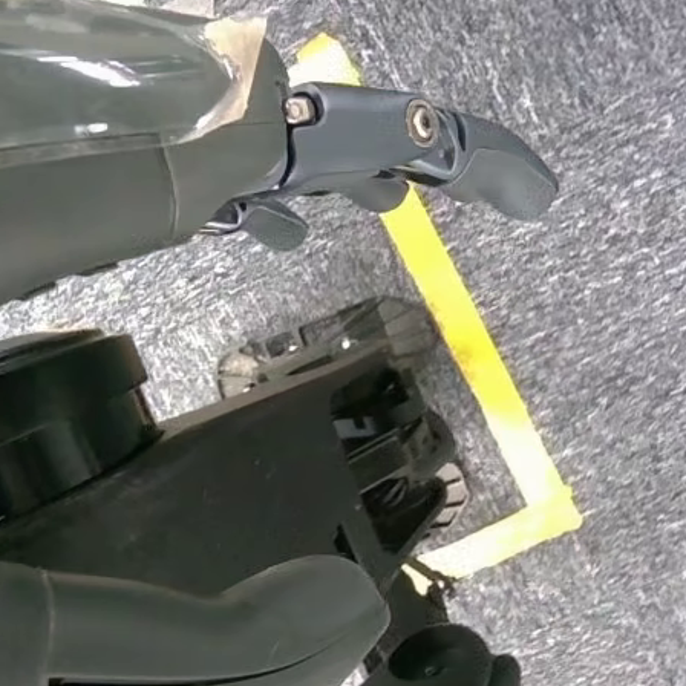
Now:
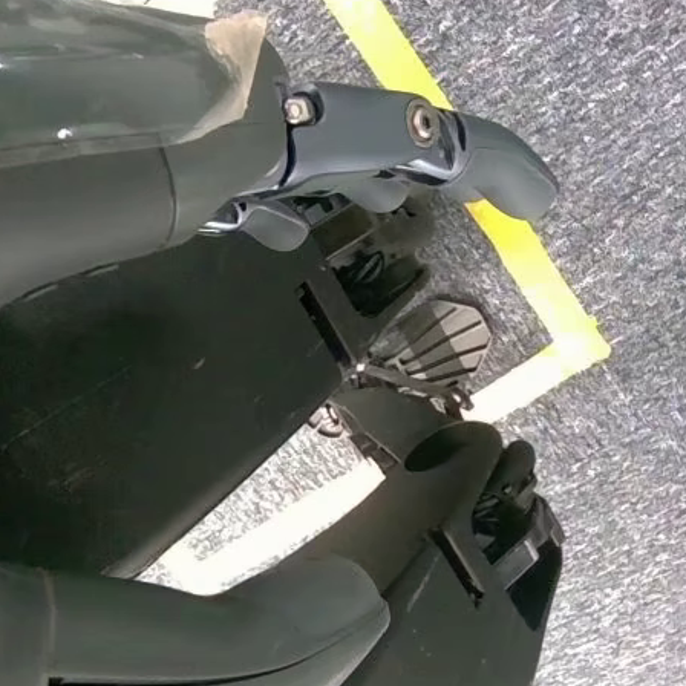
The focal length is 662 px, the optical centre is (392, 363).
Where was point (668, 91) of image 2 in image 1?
[658, 290]
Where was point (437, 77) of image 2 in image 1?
[447, 245]
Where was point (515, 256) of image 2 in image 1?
[500, 419]
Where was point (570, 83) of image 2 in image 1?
[570, 269]
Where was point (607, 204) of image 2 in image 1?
[593, 383]
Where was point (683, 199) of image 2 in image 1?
[664, 389]
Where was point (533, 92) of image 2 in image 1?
[535, 272]
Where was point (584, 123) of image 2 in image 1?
[579, 307]
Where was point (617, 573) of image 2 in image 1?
out of view
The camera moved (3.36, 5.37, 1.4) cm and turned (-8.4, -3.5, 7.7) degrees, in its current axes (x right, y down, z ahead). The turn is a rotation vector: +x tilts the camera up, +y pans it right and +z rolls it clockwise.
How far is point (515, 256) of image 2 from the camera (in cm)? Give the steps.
Same point in image 1: (500, 419)
Lens distortion: small
With the camera's turn undone = (500, 419) rotated by (8.4, 3.5, -7.7) degrees = (542, 304)
Disparity in y = 304 - 256 = 48 px
Pixels from centre = 304 - 363 = -59 px
Depth = (focal length · move down - pixels from centre · move ahead) / disparity = (662 · 5.37 - (-59) · 1.4) / 48 = (3554.94 - (-82.6)) / 48 = 3637.54 / 48 = 75.8 cm
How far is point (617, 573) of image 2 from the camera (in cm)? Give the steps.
Same point in image 1: out of view, so can't triangulate
Estimated depth ≈ 86.5 cm
